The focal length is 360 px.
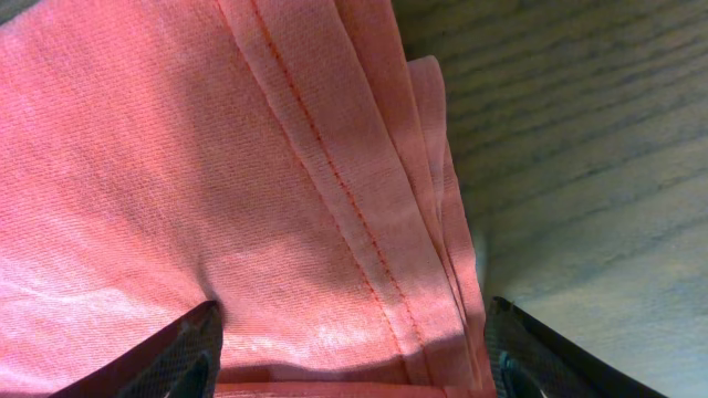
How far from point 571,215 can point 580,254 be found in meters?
0.013

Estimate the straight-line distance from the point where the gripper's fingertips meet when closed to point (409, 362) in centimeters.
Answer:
1.9

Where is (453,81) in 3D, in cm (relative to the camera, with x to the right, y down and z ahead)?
(2.3, -2.6, 8.0)

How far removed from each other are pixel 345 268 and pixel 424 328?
27 mm

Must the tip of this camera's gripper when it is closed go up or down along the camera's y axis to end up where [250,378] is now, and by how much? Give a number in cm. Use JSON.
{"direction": "down", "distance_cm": 1.9}

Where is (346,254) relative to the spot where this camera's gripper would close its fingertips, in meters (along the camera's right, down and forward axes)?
(-0.001, -0.022, -0.011)

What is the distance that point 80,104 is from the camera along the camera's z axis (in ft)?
0.229

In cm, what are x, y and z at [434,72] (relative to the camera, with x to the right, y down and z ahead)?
(1.7, -2.6, 7.4)

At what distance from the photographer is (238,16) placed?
67mm

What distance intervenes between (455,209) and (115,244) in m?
0.080

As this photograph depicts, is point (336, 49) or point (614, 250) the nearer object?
point (336, 49)

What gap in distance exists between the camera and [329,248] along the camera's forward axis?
0.272ft

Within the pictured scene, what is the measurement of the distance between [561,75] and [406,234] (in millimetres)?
50

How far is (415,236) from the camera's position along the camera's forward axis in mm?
83

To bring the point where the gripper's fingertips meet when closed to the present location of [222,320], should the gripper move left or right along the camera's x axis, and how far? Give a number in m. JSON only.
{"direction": "left", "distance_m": 0.035}

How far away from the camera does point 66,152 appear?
7.3 centimetres

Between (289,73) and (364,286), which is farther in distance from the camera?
(364,286)

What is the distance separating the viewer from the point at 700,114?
0.267 ft

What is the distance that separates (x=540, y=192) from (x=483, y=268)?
0.081 ft

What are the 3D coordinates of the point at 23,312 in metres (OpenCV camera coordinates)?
(-0.086, 0.030, 0.094)

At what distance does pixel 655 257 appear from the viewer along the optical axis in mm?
94

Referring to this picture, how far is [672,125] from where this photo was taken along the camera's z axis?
82 millimetres

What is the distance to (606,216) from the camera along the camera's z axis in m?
0.091

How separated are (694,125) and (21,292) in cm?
16.8

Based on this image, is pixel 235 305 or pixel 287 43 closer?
pixel 287 43
